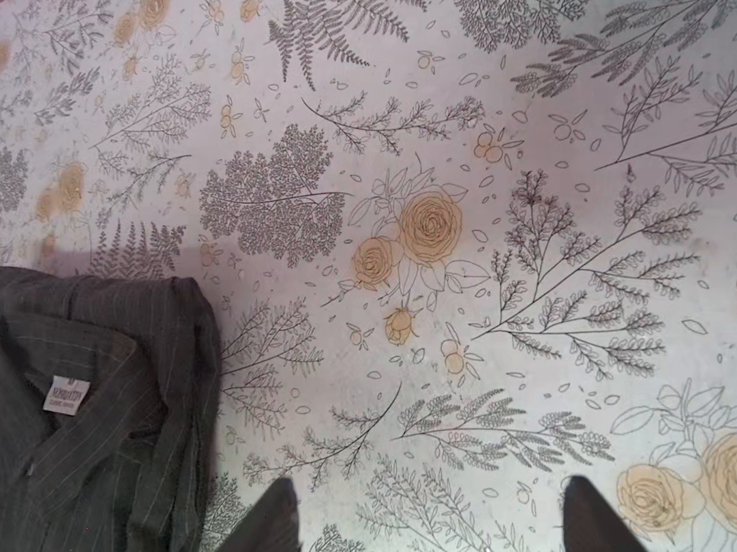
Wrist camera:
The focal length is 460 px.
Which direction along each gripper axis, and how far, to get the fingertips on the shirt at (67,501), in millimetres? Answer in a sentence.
The fingertips will meet the shirt at (67,501) after a gripper-frame move of 238 millimetres left, 191 millimetres down and 140 millimetres forward.
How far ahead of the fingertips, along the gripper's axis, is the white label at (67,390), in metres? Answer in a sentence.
Depth-wise, along the approach, the white label at (67,390) lies in front of the fingers by 0.186 metres.
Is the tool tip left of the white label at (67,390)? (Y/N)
N
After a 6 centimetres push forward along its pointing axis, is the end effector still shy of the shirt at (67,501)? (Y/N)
Y
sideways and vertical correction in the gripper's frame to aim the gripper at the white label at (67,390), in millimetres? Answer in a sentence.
The sideways and vertical offset from the gripper's axis to the white label at (67,390) is 252 millimetres left and 143 millimetres down.
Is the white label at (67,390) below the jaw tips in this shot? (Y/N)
N.
